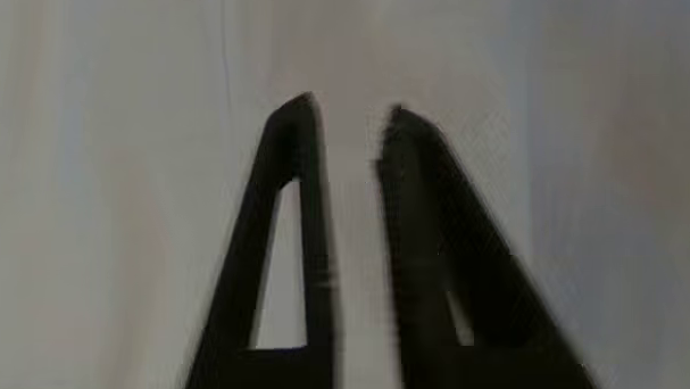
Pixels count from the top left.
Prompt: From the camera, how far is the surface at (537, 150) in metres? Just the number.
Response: 0.148

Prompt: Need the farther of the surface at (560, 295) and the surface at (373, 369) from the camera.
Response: surface at (373, 369)

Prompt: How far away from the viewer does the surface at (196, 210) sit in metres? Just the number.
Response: 0.180

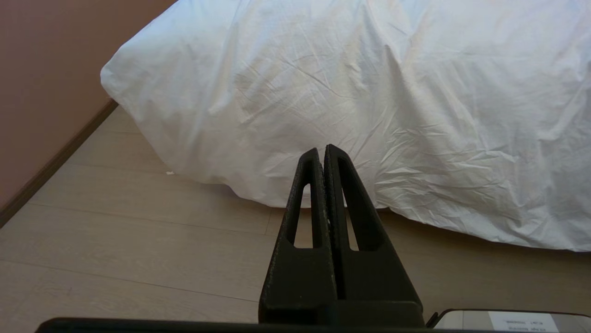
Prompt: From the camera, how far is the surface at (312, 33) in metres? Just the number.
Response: 0.524

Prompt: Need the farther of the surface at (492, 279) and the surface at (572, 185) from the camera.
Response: surface at (492, 279)

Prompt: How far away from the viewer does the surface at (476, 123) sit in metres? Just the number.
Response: 0.494

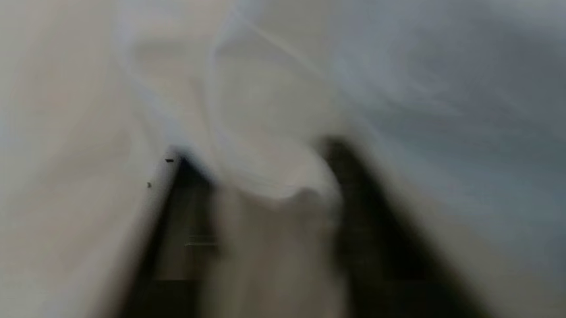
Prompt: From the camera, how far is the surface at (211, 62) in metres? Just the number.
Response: 0.127

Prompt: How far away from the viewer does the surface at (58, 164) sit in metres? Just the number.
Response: 0.120

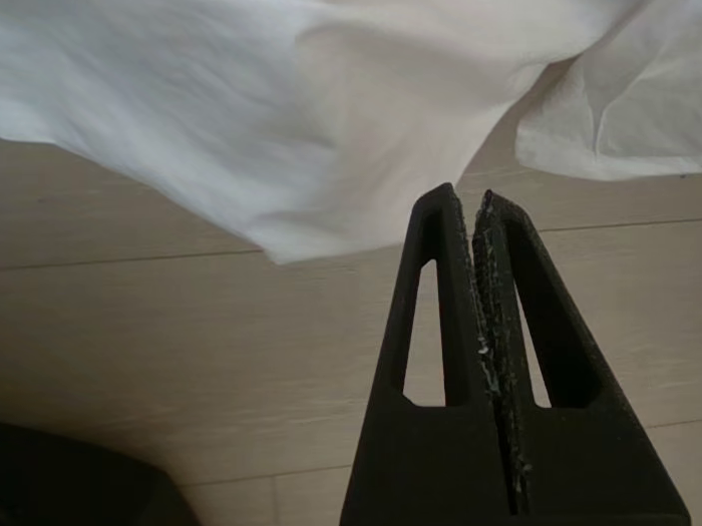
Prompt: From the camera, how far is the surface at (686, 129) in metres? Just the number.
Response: 0.278

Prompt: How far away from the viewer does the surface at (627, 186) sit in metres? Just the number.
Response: 0.554

